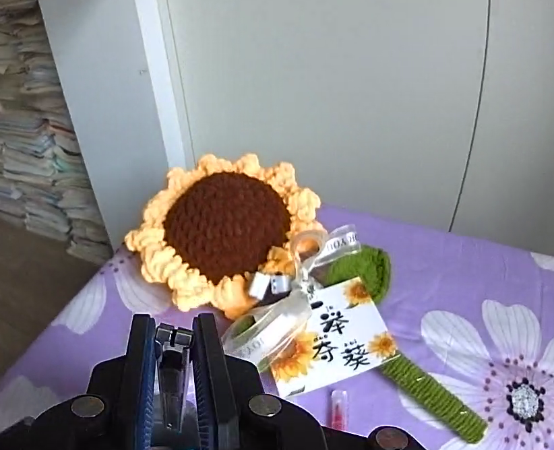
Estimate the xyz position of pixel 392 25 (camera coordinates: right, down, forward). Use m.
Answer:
(0.184, -0.283, 0.547)

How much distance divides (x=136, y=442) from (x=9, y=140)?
128.6cm

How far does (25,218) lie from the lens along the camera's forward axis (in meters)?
1.261

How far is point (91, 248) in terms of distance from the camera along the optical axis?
1159 mm

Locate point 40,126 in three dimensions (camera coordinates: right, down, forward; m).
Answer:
(-0.625, -0.271, 0.961)

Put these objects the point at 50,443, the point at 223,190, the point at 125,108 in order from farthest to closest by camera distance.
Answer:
the point at 125,108 → the point at 223,190 → the point at 50,443

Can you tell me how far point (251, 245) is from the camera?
39.9 cm

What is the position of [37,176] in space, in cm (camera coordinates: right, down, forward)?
(-70.0, -14.7, 107.3)

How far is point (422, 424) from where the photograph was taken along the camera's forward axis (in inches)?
12.29

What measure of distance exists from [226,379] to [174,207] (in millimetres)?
369

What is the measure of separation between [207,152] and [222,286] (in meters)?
0.468

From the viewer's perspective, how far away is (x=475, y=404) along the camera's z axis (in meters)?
0.322

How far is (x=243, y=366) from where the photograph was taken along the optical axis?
0.095 meters

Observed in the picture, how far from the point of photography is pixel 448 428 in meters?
0.308

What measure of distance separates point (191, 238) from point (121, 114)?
450mm

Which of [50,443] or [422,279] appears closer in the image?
[50,443]

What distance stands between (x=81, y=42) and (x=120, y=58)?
0.092m

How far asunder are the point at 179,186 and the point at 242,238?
4.91 inches

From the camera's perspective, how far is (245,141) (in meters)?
0.761

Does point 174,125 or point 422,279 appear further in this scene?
point 174,125

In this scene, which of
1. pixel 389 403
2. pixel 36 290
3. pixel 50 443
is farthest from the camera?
pixel 36 290

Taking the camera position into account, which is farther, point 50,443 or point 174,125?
point 174,125

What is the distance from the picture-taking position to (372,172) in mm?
716
